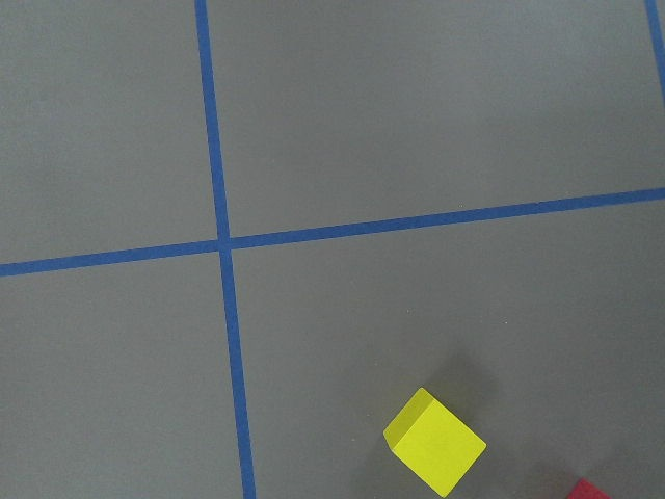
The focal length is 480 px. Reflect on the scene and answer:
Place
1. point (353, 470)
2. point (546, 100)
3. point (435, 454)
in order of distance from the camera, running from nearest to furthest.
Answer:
1. point (435, 454)
2. point (353, 470)
3. point (546, 100)

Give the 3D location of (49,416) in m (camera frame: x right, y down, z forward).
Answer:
(-0.233, 0.135, 0.395)

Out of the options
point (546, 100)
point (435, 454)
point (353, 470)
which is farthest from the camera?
point (546, 100)

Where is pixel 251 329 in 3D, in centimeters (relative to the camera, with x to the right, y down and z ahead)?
(-6.7, 6.5, 40.3)

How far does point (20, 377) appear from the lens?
0.40 metres

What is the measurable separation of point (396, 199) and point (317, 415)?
193mm

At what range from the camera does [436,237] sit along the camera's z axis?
0.41m

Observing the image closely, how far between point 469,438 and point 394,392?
72mm

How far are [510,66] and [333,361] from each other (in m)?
0.30

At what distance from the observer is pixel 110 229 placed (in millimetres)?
408

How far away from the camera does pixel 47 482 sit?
39.1 centimetres

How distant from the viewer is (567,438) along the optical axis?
1.314ft

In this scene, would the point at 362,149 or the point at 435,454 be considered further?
the point at 362,149

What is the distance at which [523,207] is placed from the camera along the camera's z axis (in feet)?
1.36

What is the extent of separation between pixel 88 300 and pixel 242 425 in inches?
6.50

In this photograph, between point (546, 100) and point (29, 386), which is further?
point (546, 100)

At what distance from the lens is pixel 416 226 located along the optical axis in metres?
0.41

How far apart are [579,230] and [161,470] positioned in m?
0.40

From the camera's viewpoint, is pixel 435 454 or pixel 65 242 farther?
pixel 65 242

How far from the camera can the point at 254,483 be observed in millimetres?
394

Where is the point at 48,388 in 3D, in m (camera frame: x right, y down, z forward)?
(-0.234, 0.113, 0.397)

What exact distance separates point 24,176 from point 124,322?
15.3cm

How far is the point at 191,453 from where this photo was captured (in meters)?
0.39
